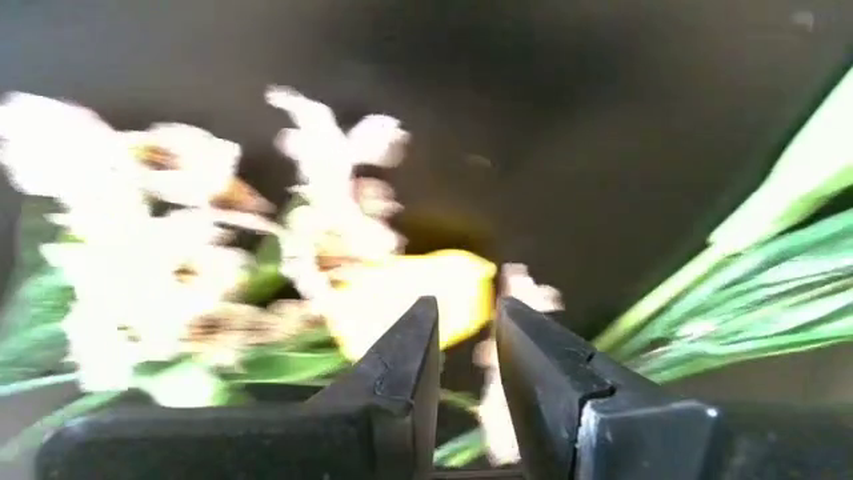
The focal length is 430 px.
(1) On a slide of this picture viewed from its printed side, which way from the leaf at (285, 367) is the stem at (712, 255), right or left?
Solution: right
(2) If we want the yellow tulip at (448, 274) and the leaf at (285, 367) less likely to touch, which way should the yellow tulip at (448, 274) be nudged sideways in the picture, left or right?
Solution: right
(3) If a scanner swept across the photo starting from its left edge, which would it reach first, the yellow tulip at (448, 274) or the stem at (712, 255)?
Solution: the yellow tulip
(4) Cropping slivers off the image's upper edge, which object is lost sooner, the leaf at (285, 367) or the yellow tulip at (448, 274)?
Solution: the yellow tulip
